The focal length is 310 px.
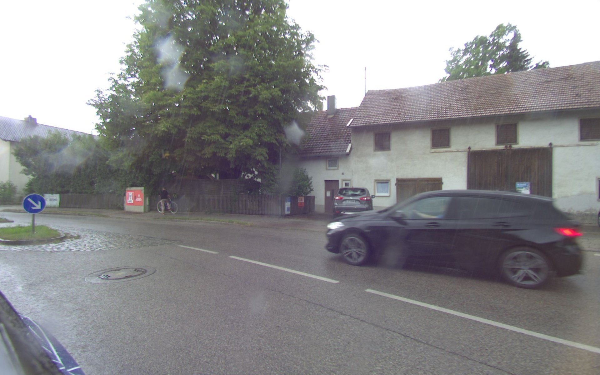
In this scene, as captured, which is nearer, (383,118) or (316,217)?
(316,217)

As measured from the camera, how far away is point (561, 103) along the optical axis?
14707mm

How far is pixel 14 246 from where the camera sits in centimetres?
848

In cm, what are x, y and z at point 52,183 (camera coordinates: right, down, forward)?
(-1884, -18, 2424)

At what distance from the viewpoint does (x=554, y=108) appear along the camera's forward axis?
46.9ft

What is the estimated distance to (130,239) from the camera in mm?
9474

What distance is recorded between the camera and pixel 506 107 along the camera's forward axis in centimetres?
1570

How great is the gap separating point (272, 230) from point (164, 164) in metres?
8.55

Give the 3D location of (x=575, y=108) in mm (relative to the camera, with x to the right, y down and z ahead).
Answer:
(12579, -3416, 14019)

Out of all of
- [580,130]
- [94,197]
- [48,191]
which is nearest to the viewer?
[580,130]

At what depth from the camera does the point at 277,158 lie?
61.8ft

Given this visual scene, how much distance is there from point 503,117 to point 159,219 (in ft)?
59.7

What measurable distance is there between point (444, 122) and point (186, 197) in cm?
1534

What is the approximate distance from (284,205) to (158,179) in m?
8.70

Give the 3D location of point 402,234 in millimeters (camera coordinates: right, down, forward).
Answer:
(1850, 804, 5397)

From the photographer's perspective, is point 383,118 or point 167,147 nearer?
point 167,147

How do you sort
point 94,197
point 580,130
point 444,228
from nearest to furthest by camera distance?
point 444,228 → point 580,130 → point 94,197

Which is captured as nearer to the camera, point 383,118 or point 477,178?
point 477,178

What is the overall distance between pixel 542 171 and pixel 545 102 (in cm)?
328

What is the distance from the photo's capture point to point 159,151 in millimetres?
15422

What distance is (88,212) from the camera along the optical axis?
2132cm

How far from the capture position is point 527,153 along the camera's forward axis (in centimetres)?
1542

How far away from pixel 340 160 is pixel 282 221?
656 cm
